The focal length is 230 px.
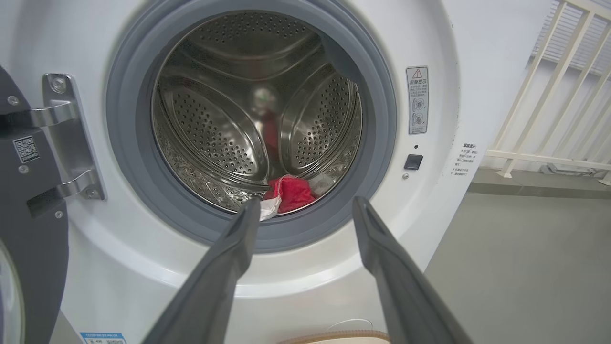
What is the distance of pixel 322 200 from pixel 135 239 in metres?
0.285

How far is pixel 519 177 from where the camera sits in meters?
1.561

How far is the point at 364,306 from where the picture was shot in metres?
0.452

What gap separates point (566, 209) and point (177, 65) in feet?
7.140

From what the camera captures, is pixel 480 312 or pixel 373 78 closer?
pixel 373 78

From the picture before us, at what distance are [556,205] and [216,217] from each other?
2053 mm

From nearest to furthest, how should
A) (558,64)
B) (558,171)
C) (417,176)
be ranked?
(417,176) → (558,64) → (558,171)

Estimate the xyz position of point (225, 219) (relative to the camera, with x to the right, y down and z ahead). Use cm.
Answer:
(-13.3, 5.5, 38.2)

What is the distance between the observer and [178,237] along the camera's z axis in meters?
0.326

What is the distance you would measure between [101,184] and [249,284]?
0.257 meters

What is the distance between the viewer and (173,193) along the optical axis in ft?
1.077

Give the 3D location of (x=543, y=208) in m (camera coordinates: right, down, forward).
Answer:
(1.478, 0.135, 1.382)

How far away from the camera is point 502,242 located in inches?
40.08

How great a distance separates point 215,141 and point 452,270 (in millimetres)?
916

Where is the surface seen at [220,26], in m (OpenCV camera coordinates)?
(-0.200, -0.373, 0.525)

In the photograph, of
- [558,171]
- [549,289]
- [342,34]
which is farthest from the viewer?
[558,171]

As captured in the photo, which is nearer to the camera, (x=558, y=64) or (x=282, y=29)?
(x=282, y=29)

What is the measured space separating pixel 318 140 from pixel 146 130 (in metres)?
0.442

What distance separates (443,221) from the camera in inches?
14.54

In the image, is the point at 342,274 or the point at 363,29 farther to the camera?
the point at 342,274

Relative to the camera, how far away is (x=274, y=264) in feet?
1.251

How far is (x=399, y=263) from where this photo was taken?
70 mm

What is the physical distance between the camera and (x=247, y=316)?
405 millimetres
